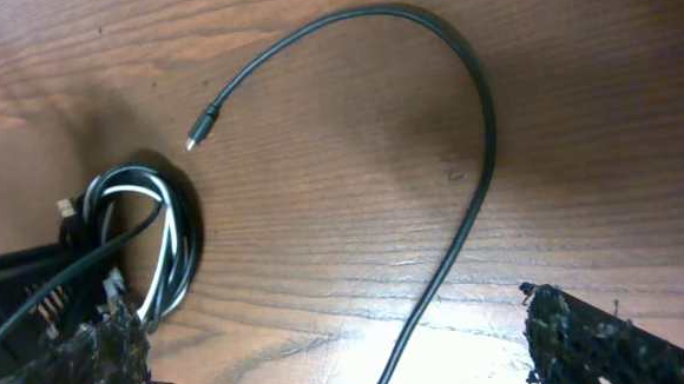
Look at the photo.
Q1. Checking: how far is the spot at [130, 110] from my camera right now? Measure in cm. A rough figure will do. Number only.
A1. 28

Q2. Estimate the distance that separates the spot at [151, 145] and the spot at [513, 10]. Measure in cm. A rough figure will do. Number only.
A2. 24

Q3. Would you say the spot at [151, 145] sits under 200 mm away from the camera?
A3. No

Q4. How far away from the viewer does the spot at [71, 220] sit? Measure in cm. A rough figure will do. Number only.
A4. 27

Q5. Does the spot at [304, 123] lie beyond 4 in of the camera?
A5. Yes

